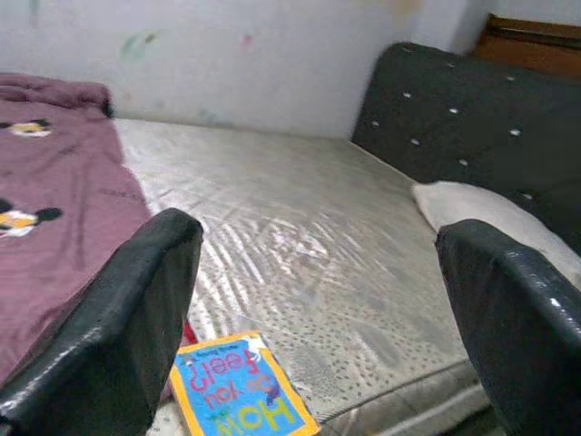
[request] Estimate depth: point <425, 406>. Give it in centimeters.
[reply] Its depth is about 68.0 cm.
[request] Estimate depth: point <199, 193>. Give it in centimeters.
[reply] Its depth is about 100.3 cm.
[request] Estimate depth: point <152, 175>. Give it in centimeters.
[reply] Its depth is about 102.2 cm.
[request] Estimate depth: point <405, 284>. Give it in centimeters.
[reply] Its depth is about 89.0 cm.
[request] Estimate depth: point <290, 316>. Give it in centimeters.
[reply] Its depth is about 68.5 cm.
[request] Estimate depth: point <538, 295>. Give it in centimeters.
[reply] Its depth is about 6.4 cm.
